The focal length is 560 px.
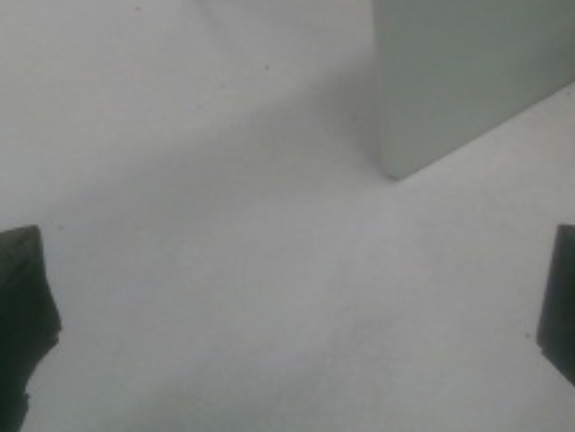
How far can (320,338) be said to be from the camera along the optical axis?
0.148m

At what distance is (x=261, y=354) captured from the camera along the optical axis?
0.143m

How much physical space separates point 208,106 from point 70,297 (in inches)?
3.60

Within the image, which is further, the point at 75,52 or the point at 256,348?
the point at 75,52

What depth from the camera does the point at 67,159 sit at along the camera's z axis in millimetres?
182

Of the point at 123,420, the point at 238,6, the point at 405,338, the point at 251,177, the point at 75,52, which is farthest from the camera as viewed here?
the point at 238,6

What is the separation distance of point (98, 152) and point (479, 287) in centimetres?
12.8

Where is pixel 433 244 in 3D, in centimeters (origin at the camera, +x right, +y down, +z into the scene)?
(4.3, 0.8, 17.2)

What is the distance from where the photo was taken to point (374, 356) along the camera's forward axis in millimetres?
146

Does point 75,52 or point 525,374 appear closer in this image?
point 525,374

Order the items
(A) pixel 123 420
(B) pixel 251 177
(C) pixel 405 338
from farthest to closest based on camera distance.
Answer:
(B) pixel 251 177, (C) pixel 405 338, (A) pixel 123 420

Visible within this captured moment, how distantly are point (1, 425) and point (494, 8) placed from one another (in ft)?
0.597

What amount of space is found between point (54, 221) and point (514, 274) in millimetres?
138

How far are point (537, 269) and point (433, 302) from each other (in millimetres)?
36

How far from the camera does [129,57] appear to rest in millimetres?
222

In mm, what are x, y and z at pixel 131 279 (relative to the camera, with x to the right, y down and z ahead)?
(-44, 18, 154)

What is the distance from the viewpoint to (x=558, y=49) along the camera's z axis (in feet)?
0.713

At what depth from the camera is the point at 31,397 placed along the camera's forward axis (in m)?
0.129

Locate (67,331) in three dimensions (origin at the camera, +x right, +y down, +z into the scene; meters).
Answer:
(-0.058, 0.030, 0.142)

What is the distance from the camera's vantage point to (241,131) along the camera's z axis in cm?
19.8

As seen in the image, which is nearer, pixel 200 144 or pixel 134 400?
pixel 134 400

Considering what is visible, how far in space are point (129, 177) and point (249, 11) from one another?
11.4cm

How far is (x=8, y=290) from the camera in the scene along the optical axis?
0.077 m
